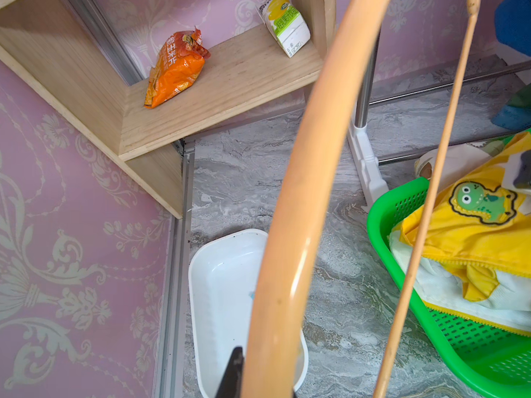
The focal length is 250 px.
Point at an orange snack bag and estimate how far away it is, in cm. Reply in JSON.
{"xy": [183, 56], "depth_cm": 40.9}
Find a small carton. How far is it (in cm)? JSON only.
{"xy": [283, 20], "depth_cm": 37.7}
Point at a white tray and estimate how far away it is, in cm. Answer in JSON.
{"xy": [225, 265], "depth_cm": 49.7}
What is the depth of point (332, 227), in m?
0.48
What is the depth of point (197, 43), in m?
0.43
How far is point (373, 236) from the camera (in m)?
0.36
